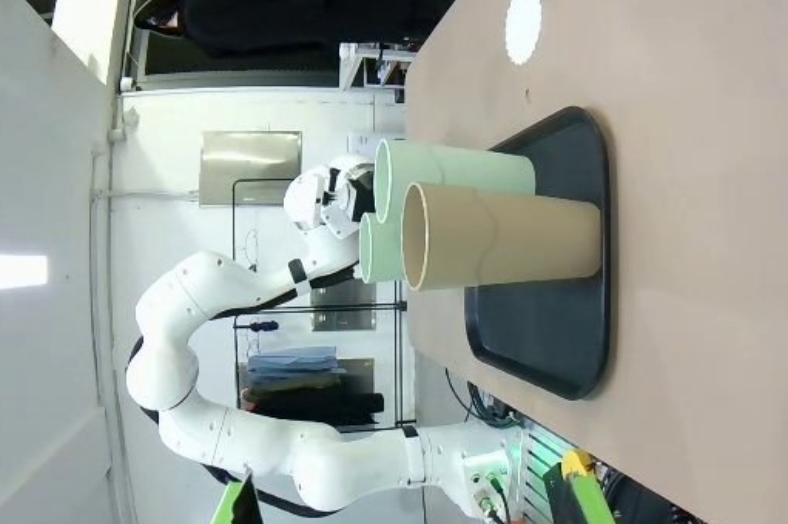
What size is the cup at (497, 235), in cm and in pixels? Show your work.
Real size: about 16.8 cm
Opposite edges: (401, 235), (600, 235)
Apparent size = 600 - 401 = 199 px
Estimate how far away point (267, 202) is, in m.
4.47
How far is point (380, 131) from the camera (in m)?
4.65
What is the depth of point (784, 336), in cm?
26.3
